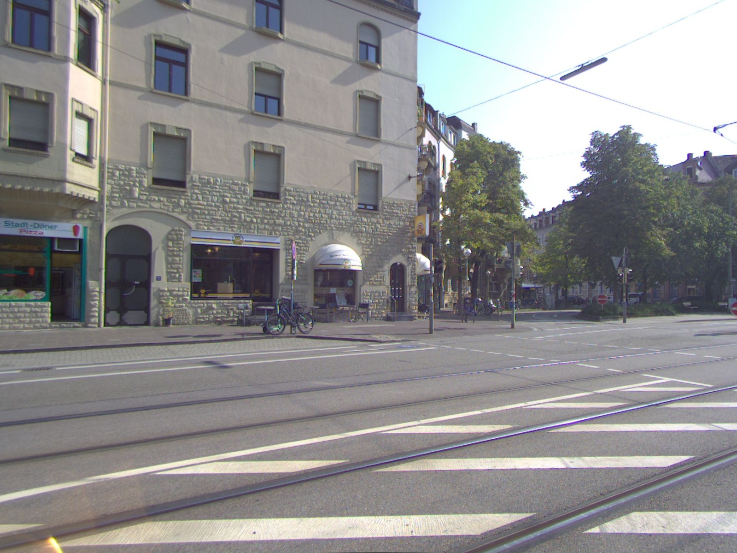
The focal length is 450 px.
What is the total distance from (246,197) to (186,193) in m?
2.32

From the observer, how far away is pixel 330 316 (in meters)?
20.8

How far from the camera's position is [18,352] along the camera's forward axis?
11.3m

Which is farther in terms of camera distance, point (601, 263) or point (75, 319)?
point (601, 263)

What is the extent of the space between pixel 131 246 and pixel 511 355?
1416 cm

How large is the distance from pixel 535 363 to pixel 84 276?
49.4ft

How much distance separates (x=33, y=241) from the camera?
722 inches

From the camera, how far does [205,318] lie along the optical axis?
59.4 feet

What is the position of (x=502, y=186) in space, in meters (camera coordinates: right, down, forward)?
(10.81, -6.97, 36.37)

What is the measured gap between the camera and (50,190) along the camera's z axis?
49.0 ft

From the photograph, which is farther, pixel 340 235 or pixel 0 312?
pixel 340 235

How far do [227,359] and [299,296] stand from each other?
9796 millimetres

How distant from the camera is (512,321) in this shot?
2282cm

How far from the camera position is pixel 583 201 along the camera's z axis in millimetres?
33103

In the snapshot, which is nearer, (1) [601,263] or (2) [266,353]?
(2) [266,353]

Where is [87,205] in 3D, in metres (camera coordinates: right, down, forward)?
(-9.79, -2.39, 16.17)

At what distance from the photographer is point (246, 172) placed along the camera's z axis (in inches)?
751

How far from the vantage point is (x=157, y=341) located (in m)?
13.3

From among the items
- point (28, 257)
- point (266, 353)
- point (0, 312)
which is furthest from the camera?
point (28, 257)

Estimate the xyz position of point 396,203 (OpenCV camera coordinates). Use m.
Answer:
(1.44, -3.52, 22.84)

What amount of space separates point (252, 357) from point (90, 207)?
1003 centimetres

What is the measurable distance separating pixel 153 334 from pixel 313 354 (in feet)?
19.3

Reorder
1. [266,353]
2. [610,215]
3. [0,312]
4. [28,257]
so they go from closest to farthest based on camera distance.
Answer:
1. [266,353]
2. [0,312]
3. [28,257]
4. [610,215]
